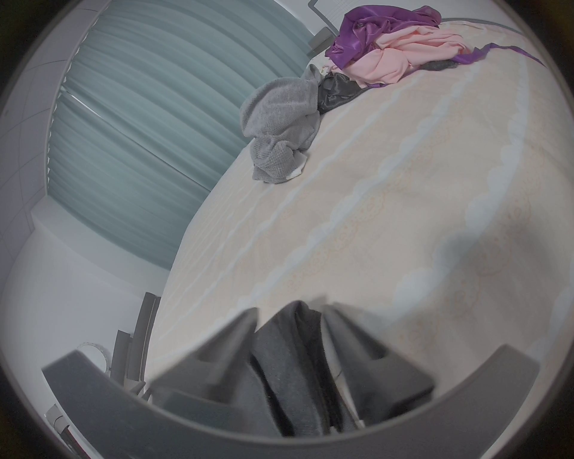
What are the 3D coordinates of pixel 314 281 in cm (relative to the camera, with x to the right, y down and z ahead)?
(2.0, 3.8, 11.0)

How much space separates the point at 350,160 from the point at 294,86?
0.215 m

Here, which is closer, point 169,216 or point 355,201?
point 355,201

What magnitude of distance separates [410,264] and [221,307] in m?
0.209

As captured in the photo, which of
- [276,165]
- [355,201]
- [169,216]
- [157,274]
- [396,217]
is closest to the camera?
[396,217]

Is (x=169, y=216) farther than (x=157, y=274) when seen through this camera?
No

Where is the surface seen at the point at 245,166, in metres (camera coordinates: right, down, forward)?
(-0.155, -0.233, 0.542)

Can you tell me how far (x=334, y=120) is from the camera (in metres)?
0.217

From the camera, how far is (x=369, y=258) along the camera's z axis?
0.293ft

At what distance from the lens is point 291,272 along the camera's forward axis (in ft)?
0.427

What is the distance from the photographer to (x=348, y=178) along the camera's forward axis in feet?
0.442

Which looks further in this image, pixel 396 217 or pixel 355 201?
pixel 355 201

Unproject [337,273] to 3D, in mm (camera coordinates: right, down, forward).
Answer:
(34, 30, 100)

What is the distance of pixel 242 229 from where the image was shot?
0.248 meters

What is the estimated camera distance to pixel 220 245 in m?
0.297

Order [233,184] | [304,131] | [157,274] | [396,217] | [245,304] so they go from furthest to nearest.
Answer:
1. [157,274]
2. [233,184]
3. [304,131]
4. [245,304]
5. [396,217]

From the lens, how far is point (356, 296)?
0.275 ft

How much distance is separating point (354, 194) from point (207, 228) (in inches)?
19.95

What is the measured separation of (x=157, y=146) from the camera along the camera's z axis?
41.49 inches

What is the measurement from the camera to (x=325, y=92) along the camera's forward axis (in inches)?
9.46

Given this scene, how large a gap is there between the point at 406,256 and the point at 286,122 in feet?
0.776

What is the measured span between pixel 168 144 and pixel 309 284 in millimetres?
1669

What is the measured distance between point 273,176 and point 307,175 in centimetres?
5.3
